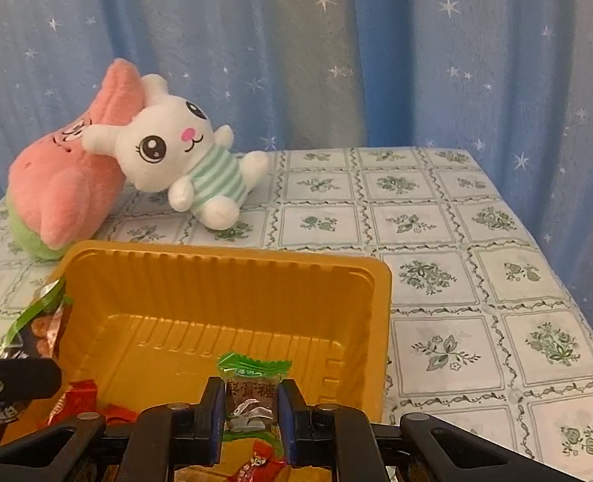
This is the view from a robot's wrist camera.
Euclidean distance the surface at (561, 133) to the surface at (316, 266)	21.7 inches
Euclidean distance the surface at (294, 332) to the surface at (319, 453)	9.1 inches
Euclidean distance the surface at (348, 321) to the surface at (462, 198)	10.4 inches
